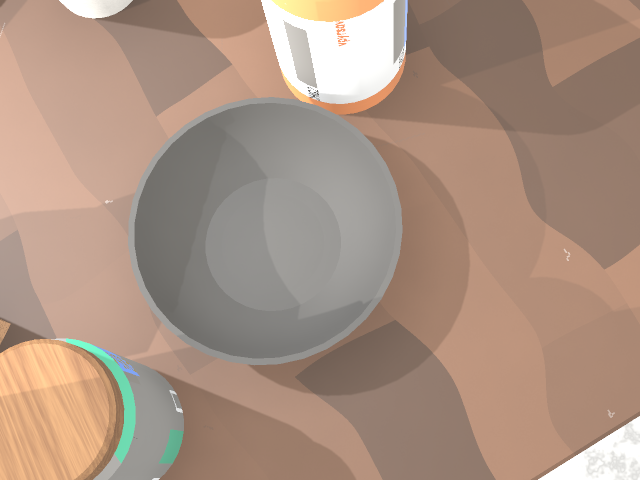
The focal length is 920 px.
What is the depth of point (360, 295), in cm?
43.9
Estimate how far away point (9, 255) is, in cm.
48.0
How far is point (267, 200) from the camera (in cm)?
47.3
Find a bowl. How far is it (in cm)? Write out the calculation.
Location: (265, 231)
Edge pixels: (128, 231), (402, 231)
Span in the image = 402 − 128 = 274 px
Real span ≈ 12.9 cm
Depth = focal length × real span ÷ span in the image = 920 × 12.9 ÷ 274 = 43.3 cm
